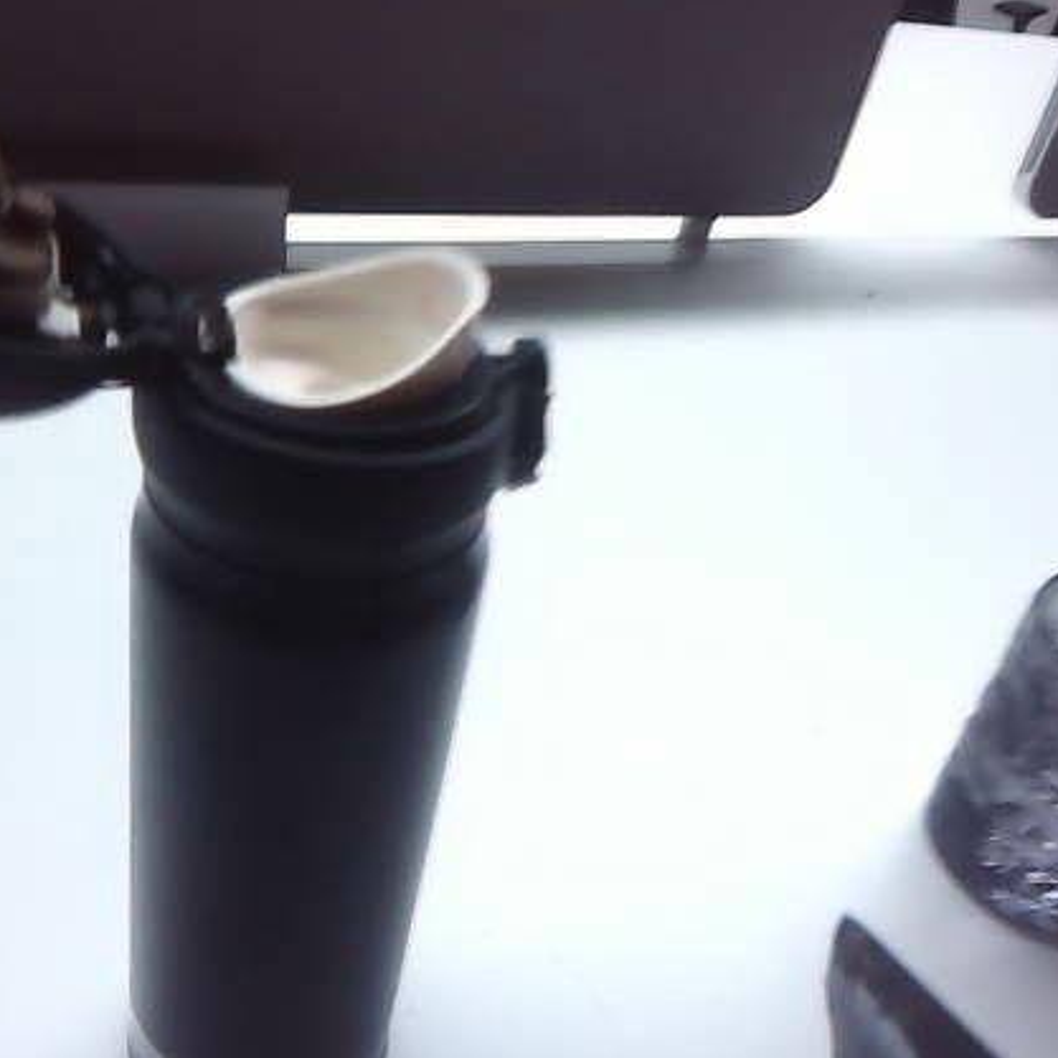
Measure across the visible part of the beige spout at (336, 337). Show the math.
Physical size ≈ 4.1 cm
Opposite edges: (232, 360), (485, 305)
Apparent size = √((485 - 232)² + (360 - 305)²) = 259 px
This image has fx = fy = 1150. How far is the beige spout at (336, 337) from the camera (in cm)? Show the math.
Depth = focal length · physical size / apparent size = 1150 · 4.1 / 259 = 18.2 cm
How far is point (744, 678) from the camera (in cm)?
44.5
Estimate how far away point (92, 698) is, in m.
0.381
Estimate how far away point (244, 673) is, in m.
0.186
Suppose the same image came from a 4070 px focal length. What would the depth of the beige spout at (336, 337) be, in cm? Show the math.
Depth = focal length · physical size / apparent size = 4070 · 4.1 / 259 = 64.4 cm
